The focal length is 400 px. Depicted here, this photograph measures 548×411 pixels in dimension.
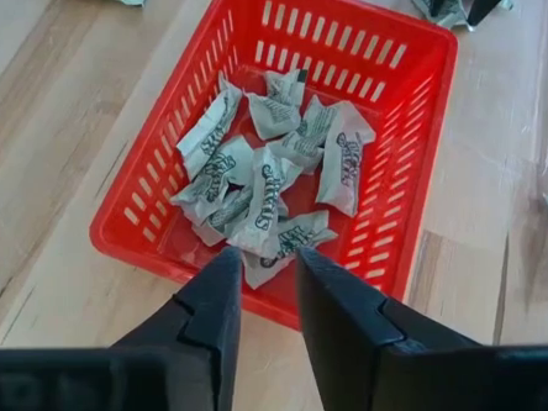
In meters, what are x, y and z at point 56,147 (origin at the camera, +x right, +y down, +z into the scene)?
(-0.119, -0.032, 0.209)

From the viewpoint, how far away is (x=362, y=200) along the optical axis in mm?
213

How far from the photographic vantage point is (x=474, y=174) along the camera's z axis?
0.776ft

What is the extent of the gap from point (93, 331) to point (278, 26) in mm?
178

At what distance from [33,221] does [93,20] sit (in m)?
0.13

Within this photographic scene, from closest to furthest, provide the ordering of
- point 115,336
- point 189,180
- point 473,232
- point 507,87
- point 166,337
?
point 166,337
point 115,336
point 189,180
point 473,232
point 507,87

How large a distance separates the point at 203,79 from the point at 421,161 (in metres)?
0.10

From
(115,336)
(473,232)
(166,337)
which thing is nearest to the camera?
(166,337)

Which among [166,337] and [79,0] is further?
[79,0]

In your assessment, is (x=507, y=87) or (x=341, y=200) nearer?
(x=341, y=200)

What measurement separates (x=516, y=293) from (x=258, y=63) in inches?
7.25

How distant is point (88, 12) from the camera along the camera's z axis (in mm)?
240

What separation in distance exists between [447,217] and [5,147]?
0.24m

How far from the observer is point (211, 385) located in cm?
6.2

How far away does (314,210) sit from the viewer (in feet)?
0.70

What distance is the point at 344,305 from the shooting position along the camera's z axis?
0.236 feet

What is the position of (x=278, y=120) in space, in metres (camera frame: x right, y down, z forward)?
(0.002, -0.045, 0.215)

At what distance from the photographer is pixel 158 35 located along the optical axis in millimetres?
241

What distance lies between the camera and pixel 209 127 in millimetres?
193

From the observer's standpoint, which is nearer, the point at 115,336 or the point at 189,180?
the point at 115,336

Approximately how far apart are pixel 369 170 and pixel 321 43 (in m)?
0.07

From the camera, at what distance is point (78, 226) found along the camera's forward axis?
0.20 metres

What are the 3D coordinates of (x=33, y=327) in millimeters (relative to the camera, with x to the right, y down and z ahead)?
(-112, 57, 178)
